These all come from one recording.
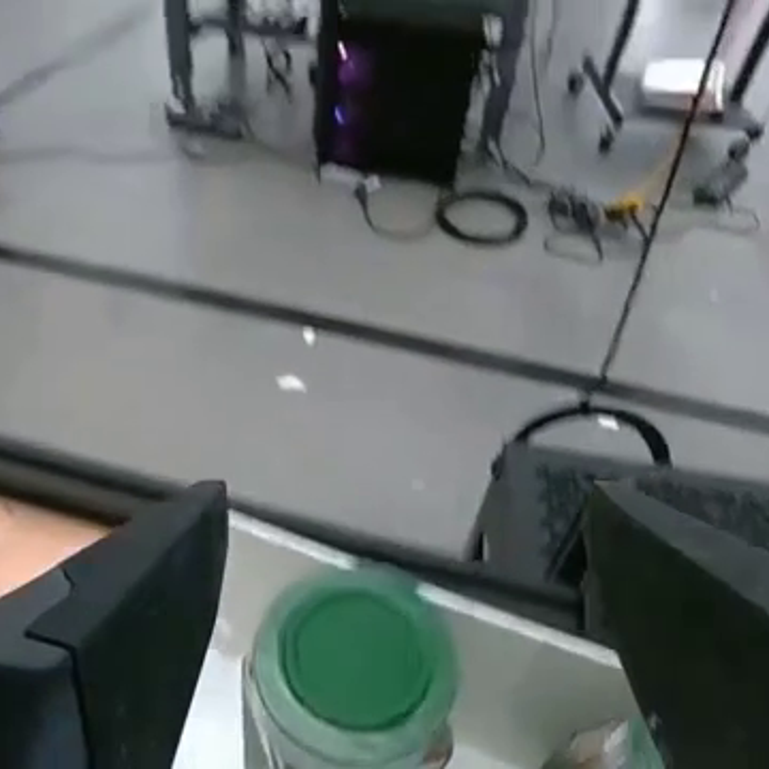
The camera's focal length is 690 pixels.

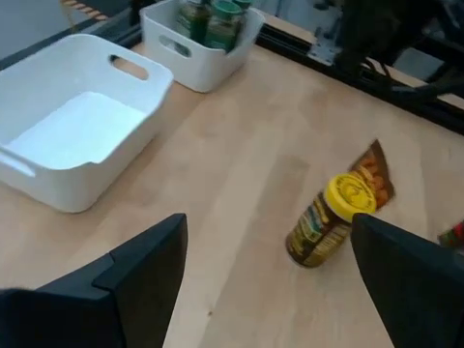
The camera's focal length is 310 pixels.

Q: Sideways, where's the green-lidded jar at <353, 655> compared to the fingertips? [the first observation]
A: 8 millimeters left
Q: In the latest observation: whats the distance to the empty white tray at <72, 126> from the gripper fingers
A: 362 millimeters
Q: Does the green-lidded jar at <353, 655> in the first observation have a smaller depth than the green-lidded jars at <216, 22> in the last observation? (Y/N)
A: Y
